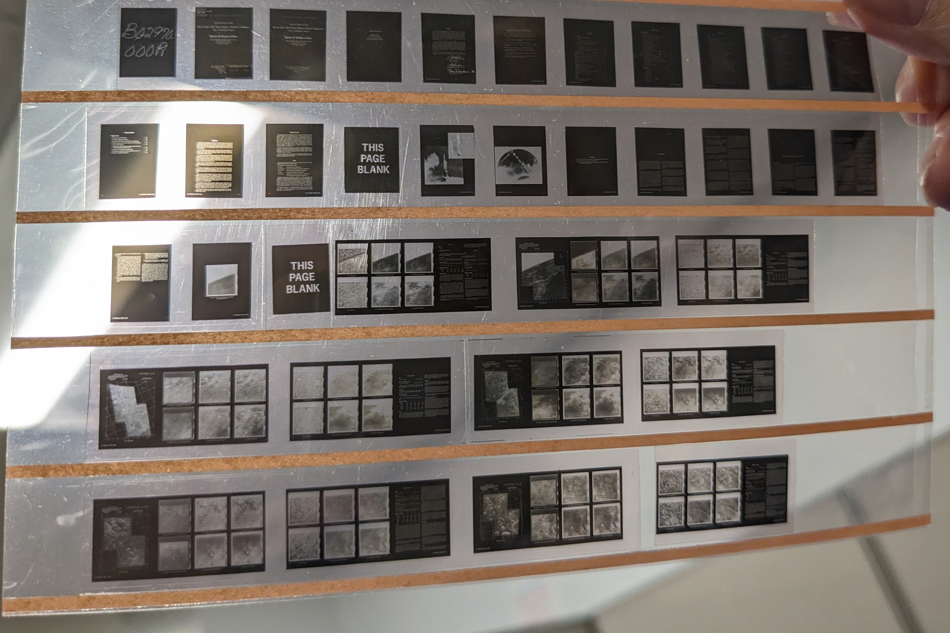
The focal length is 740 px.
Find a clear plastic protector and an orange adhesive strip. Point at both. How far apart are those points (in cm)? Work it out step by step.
Clear plastic protector: pixel (453, 270), depth ~ 11.7 cm
Orange adhesive strip: pixel (455, 451), depth ~ 11.7 cm
Difference in the image plane ~ 2.9 cm
Depth difference = 11.7 - 11.7 = 0.0 cm
Total distance = sqrt(difference in the image plane**2 + depth difference**2) = sqrt(2.9**2 + 0.0**2) = 2.9 cm
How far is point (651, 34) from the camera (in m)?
0.124
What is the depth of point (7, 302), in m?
0.112
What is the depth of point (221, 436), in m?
0.113
